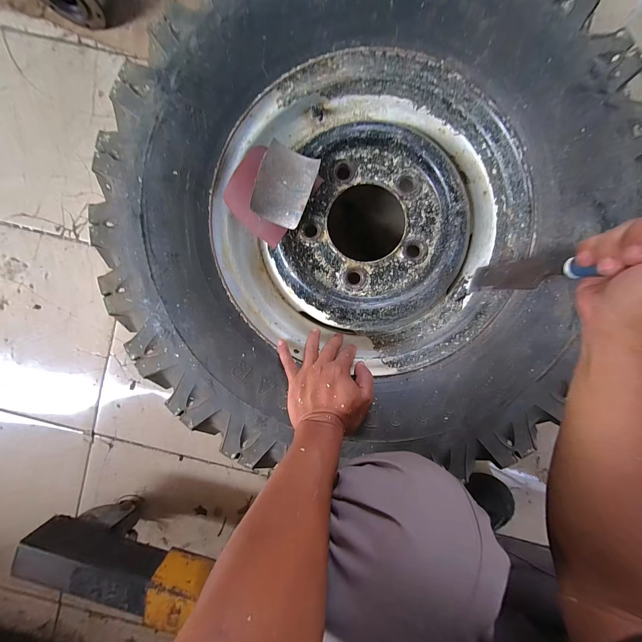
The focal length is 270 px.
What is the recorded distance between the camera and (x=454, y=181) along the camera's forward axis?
38.6 cm

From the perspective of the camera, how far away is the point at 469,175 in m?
0.418

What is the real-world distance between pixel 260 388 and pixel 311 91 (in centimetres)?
42.6

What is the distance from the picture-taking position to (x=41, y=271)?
588mm

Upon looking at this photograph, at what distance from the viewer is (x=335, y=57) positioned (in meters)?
0.375

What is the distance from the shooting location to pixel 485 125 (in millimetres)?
378

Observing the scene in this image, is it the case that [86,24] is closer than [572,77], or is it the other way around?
[572,77]

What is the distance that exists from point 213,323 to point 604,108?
1.834 feet

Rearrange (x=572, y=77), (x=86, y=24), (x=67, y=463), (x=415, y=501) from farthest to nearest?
(x=67, y=463)
(x=86, y=24)
(x=572, y=77)
(x=415, y=501)

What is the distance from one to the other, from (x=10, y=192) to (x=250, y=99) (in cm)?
59.7

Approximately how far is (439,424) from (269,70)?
0.525 m

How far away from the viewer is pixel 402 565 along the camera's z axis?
180 millimetres

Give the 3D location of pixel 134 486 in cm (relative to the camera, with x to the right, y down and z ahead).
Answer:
(-41.0, 36.4, 60.0)

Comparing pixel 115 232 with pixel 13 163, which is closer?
pixel 115 232

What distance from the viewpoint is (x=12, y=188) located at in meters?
0.578

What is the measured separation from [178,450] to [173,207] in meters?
0.502

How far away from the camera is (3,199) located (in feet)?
1.907

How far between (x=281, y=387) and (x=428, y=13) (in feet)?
1.701

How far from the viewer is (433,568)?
17.7cm

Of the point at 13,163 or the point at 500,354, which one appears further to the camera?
the point at 13,163

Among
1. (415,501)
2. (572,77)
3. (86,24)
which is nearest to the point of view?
(415,501)

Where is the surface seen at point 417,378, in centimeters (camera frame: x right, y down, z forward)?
(13.4, 8.0, 38.0)

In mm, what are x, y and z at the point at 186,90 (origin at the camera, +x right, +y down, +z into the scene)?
(-175, -300, 355)
